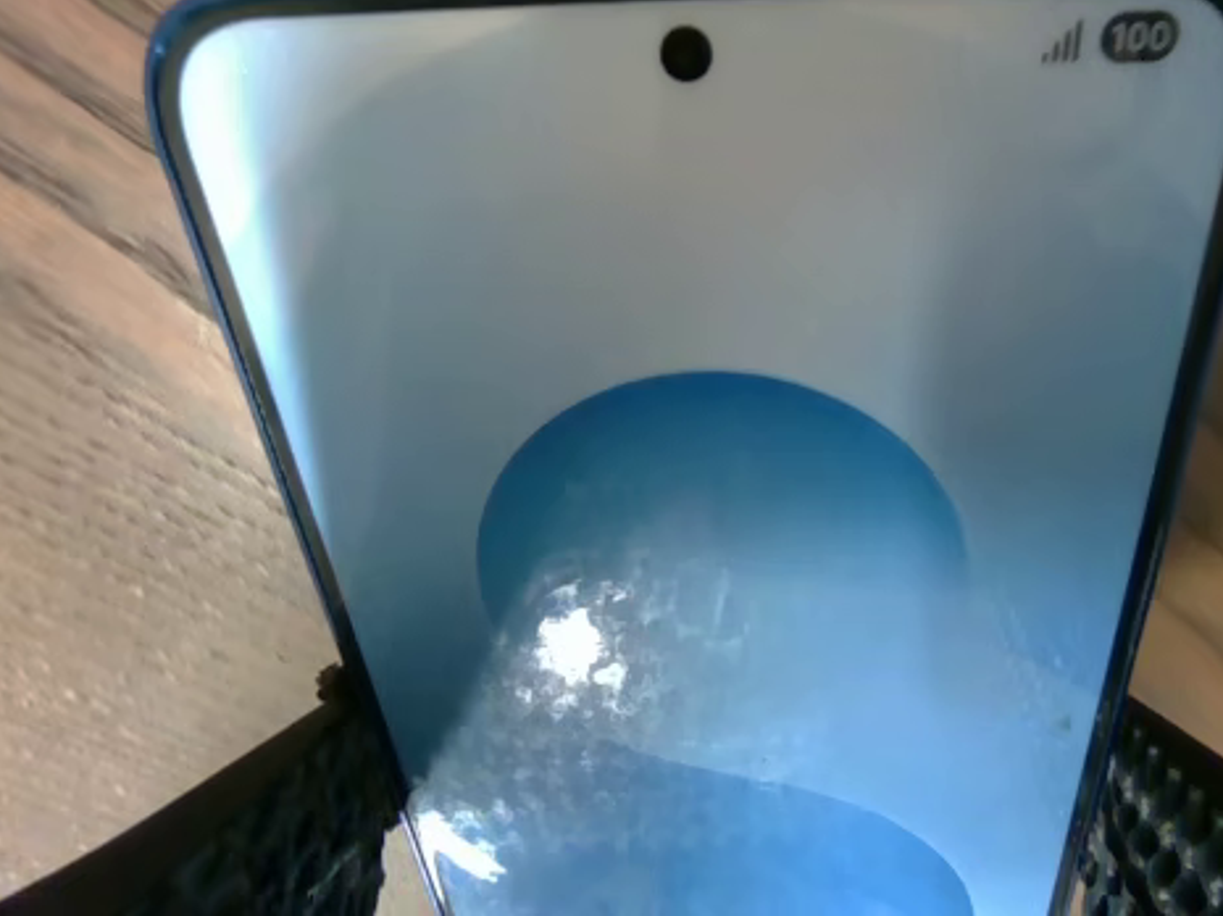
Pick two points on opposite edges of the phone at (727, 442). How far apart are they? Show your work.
Real span ≈ 7.8 cm
Endpoints: (269, 442), (1184, 442)
Span in the image = 1184 - 269 = 915 px
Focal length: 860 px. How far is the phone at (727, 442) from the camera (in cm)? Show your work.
Distance = focal length × real span / span in the image = 860 × 7.8 / 915 = 7.3 cm
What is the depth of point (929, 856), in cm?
9.2
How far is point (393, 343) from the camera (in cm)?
6.8
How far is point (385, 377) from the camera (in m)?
0.070
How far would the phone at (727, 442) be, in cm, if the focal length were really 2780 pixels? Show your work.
Distance = focal length × real span / span in the image = 2780 × 7.8 / 915 = 23.7 cm
